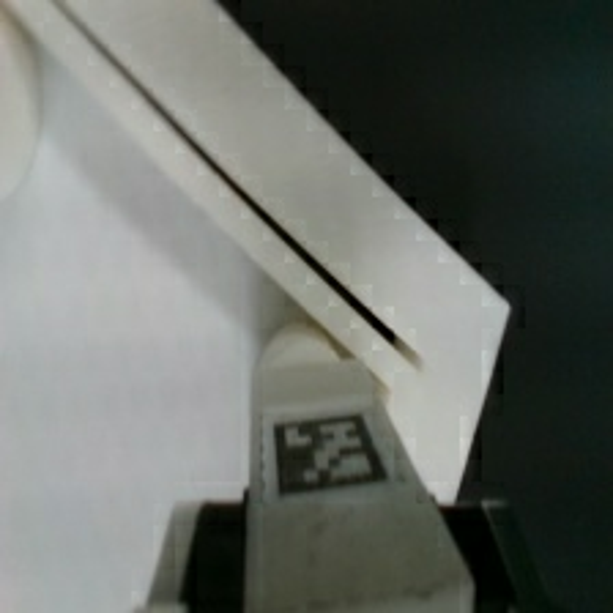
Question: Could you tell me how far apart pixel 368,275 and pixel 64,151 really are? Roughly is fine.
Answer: About 10 cm.

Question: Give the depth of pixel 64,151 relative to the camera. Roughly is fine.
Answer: It's 14 cm away.

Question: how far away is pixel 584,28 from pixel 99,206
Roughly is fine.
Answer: Approximately 17 cm.

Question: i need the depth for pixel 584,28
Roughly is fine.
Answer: That's 16 cm.

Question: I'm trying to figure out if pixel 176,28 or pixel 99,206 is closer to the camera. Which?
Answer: Pixel 176,28 is in front.

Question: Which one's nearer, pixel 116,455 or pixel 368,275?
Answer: That would be pixel 368,275.

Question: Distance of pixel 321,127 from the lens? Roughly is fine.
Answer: It's 12 cm away.

